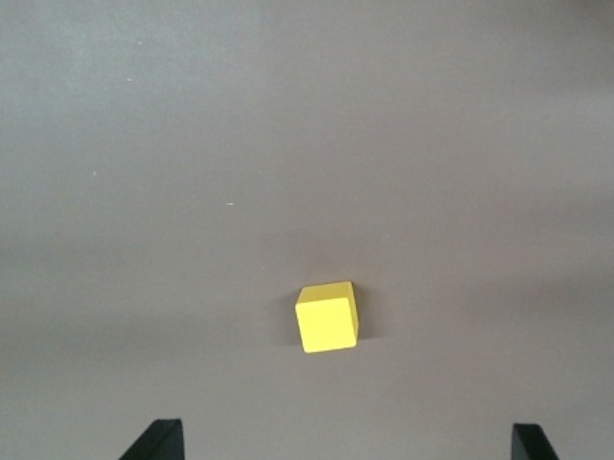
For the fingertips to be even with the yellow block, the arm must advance 33 centimeters.
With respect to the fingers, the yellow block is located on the left.
